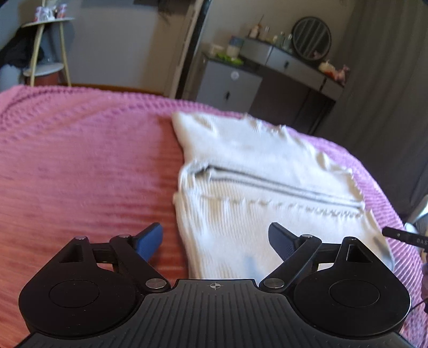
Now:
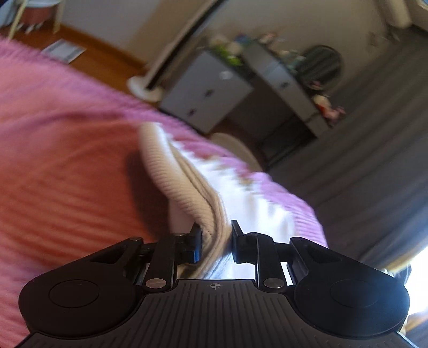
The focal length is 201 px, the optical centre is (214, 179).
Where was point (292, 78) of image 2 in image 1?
[291, 57]
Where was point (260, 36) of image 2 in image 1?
[249, 32]
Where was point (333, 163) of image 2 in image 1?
[359, 116]
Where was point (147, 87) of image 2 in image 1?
hidden
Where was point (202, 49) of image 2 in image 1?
[206, 61]
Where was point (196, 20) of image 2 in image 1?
[190, 40]
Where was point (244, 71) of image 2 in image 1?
[249, 67]
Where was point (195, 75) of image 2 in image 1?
[210, 85]
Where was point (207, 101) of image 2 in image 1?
[230, 104]
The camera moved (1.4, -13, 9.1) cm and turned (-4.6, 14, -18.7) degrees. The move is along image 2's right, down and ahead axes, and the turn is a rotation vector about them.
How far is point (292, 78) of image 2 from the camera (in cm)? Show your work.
Match in image 1: (291, 57)
Lens distortion: too large to triangulate
Depth ~ 109.5 cm
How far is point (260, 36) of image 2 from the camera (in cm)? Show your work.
Match in image 1: (249, 32)
Lens distortion: too large to triangulate
Depth ~ 114.4 cm
